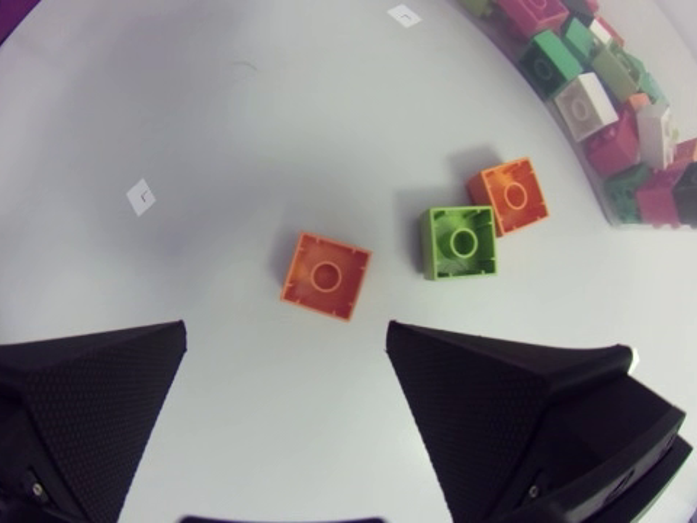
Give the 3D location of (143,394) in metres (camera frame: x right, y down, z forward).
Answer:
(-0.053, 0.037, 0.071)

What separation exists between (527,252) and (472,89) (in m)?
0.097

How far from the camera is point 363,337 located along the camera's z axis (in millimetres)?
161

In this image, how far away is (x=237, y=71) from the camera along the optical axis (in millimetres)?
163

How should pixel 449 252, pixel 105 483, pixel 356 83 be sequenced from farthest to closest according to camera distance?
pixel 356 83
pixel 449 252
pixel 105 483

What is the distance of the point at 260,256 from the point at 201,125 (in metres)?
0.084

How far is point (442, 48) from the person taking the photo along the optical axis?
0.544 ft

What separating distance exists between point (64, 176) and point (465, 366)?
0.252 meters

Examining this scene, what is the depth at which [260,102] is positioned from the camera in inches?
6.41

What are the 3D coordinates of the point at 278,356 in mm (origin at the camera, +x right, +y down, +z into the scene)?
(-34, 49, 160)

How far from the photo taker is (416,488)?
0.160 metres

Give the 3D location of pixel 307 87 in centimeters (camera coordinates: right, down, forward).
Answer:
(-2.0, -9.6, 16.4)

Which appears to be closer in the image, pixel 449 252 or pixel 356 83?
pixel 449 252

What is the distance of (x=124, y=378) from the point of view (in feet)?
0.203

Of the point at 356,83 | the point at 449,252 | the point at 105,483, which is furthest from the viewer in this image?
the point at 356,83

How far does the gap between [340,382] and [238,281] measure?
0.241 ft

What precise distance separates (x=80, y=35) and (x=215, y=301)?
26.8 centimetres

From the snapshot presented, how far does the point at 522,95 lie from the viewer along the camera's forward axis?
166mm

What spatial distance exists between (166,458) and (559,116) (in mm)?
320

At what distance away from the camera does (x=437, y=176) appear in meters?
0.164

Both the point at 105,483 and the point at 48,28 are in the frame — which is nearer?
the point at 105,483

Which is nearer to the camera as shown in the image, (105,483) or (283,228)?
(105,483)

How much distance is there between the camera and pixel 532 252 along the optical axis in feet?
0.538
